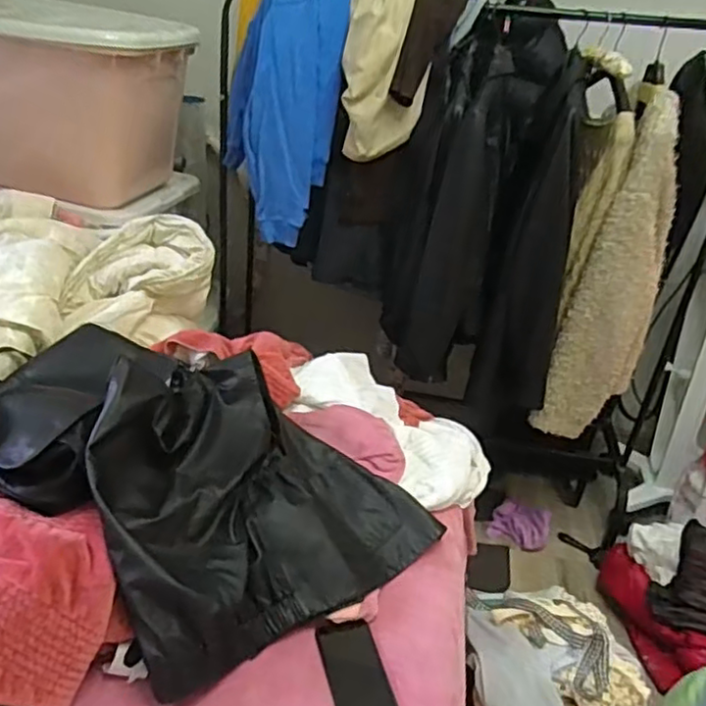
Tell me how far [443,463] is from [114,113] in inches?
36.90

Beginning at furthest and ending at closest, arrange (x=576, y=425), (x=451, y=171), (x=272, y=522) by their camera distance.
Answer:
(x=576, y=425), (x=451, y=171), (x=272, y=522)

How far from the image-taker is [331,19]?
1.338 m

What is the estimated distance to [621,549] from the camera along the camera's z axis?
167.1 centimetres

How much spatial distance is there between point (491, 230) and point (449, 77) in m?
0.321

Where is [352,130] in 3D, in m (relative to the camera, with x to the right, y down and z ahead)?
(-0.004, -0.457, 1.374)

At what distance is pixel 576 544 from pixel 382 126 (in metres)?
1.208

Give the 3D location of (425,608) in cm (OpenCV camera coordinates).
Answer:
(10.4, 37.5, 94.9)

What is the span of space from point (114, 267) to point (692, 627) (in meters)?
1.388

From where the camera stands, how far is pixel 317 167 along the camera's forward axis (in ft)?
4.761

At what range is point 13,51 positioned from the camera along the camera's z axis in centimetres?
128.8

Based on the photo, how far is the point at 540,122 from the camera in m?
1.435

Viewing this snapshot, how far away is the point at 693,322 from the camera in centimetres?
171.3

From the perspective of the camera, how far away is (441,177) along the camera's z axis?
133.1 centimetres

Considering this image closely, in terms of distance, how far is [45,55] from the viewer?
128.8cm

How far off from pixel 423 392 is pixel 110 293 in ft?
2.442

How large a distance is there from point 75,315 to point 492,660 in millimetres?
958

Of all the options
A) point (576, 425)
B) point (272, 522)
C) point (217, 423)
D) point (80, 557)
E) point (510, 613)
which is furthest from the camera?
point (576, 425)

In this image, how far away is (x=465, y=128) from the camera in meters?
1.295

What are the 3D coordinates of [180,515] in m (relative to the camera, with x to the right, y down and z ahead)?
(-0.233, 0.219, 0.854)

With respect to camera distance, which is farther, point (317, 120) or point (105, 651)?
point (317, 120)

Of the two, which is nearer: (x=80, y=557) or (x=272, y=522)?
(x=80, y=557)
